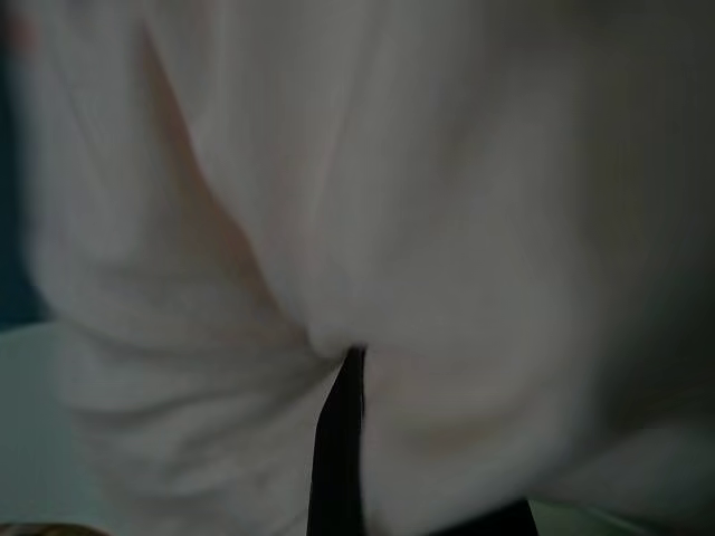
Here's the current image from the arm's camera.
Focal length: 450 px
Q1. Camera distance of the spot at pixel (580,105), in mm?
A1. 77 mm

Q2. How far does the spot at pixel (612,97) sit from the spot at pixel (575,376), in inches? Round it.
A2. 2 in

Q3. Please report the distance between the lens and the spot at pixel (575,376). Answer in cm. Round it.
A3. 7 cm

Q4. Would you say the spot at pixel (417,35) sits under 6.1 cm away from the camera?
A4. no

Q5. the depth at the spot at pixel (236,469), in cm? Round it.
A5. 12 cm

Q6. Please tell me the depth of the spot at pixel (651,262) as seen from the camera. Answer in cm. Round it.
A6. 7 cm

